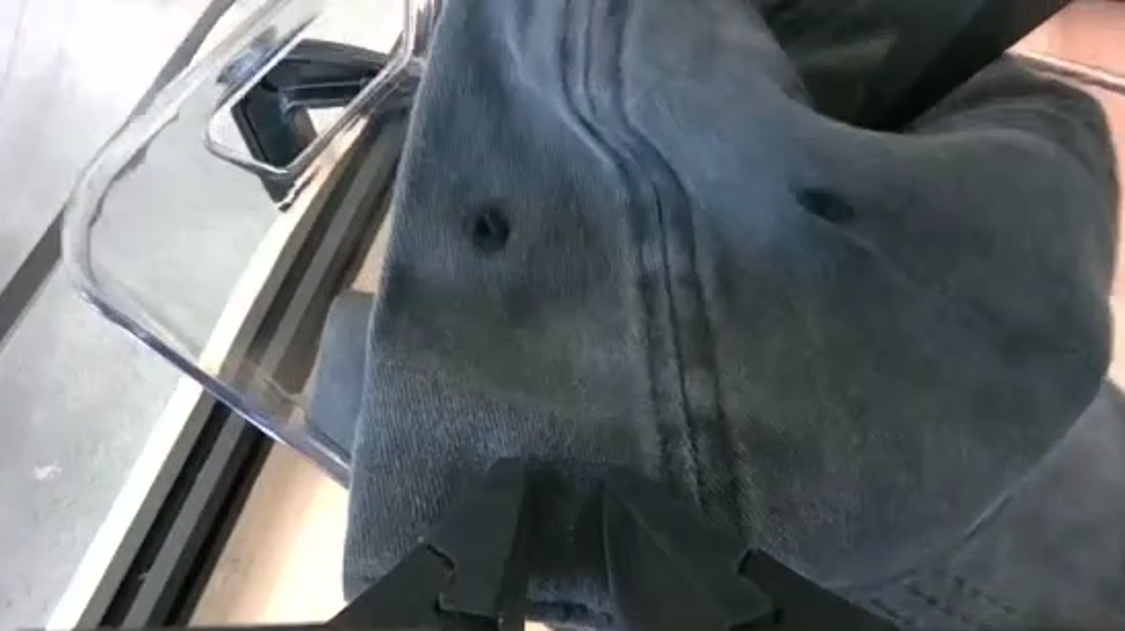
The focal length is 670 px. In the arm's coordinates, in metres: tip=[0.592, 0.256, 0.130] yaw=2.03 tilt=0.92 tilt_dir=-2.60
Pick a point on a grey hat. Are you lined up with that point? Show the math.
Grey hat: at (714, 270)
Going straight down, the gripper lands at: (575, 491)
Offset right in the image ~ 0.024 m
Offset up in the image ~ 0.029 m
Image right, in the arm's axes = (cos(yaw), sin(yaw)) = (cos(2.03), sin(2.03)) = (-0.443, 0.896)
Image up, in the arm's axes = (-sin(yaw), cos(yaw)) = (-0.896, -0.443)
Move = offset right * image right + offset up * image up = 0.024 * (-0.443, 0.896) + 0.029 * (-0.896, -0.443) = (-0.037, 0.009) m
Target = tip + move = (0.592, 0.256) + (-0.037, 0.009) = (0.555, 0.265) m
Distance to move = sqrt((-0.037)**2 + 0.009**2) = 0.038 m
Lined up (within 0.02 m)? 0.038 >= 0.02, so no
